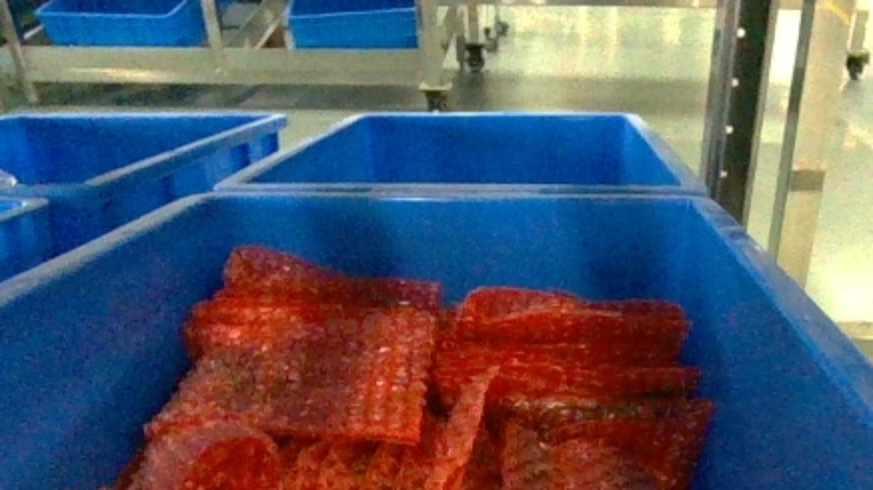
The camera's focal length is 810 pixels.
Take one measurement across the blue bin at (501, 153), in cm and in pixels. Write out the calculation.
True size ~ 34.8 cm
Edge pixels: (285, 153), (673, 153)
Size in the image = 673 - 285 = 388 px
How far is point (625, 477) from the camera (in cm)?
42.6
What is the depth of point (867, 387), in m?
0.261
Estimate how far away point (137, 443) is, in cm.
42.9
